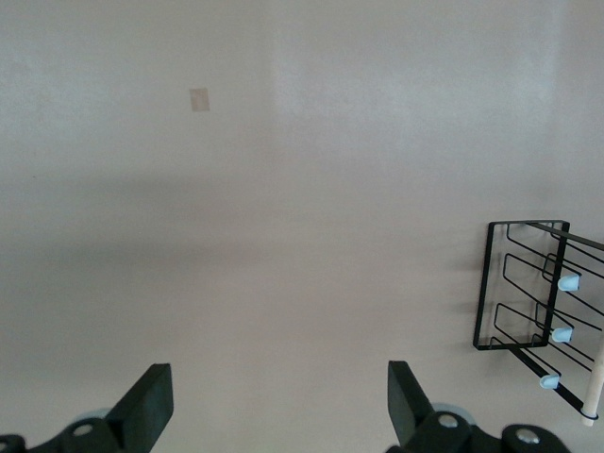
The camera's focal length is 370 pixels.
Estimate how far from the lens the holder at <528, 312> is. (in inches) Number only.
24.6
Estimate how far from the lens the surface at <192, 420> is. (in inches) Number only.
24.4
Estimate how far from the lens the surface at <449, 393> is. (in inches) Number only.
25.7
